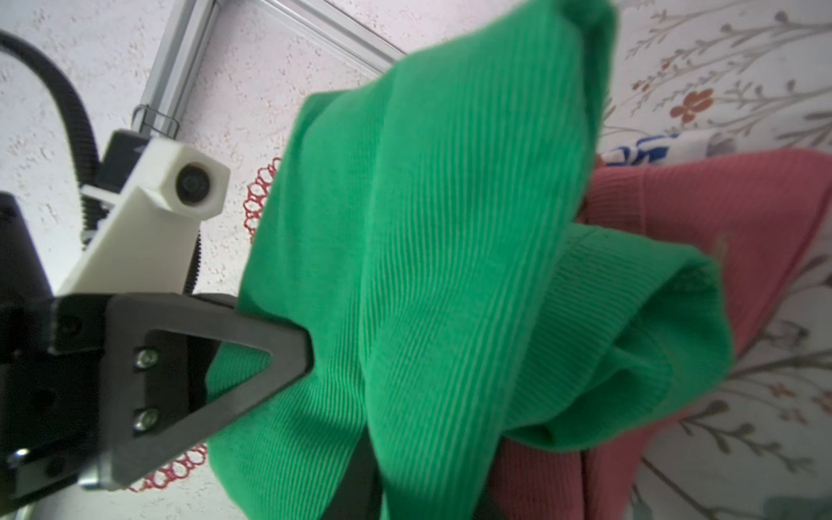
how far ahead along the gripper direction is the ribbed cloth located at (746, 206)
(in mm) 14 mm ahead.
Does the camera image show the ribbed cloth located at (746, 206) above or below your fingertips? The ribbed cloth located at (746, 206) appears above the fingertips in the camera image.
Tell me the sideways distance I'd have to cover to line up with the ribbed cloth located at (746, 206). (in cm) For the ribbed cloth located at (746, 206): 9.3 cm right.
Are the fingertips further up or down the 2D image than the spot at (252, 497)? The fingertips are further up in the 2D image.
